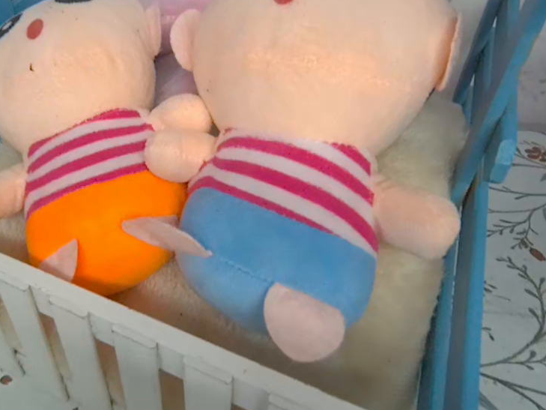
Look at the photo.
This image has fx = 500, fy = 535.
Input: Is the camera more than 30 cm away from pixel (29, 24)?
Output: no
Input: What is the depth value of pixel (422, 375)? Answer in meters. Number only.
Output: 0.250
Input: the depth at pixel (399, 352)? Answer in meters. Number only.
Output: 0.246
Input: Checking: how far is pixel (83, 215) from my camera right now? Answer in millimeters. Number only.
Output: 225
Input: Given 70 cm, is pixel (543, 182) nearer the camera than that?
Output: yes
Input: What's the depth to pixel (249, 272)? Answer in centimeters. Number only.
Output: 20.7
